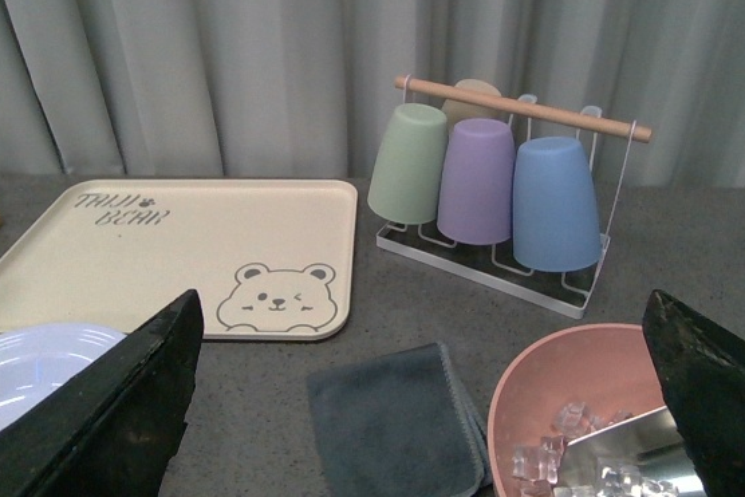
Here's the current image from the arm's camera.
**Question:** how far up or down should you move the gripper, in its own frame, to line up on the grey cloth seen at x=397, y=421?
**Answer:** down 0.291 metres

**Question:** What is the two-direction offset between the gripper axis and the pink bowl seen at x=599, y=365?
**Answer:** right 0.155 metres, down 0.230 metres

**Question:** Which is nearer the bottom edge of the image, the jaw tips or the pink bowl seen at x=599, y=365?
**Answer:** the pink bowl seen at x=599, y=365

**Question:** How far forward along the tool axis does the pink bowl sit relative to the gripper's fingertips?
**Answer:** 0.186 metres

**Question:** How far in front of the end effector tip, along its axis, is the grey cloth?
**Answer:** 0.185 metres

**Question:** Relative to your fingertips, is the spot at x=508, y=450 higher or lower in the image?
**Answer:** lower

